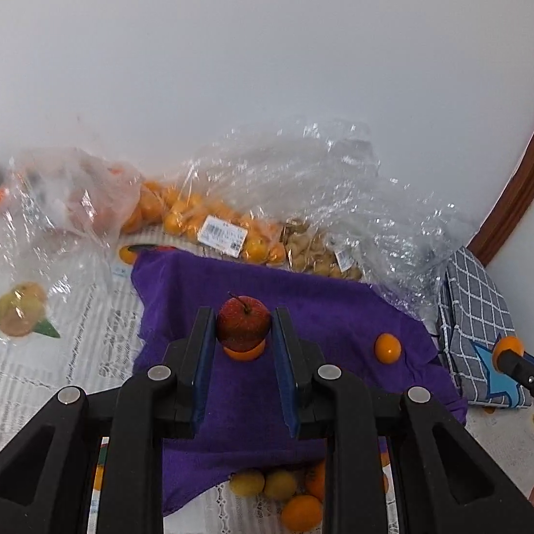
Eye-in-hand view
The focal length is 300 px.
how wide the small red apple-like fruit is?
2.1 centimeters
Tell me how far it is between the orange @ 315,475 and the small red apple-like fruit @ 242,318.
17.1 centimeters
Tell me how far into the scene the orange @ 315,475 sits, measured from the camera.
17.1 centimeters
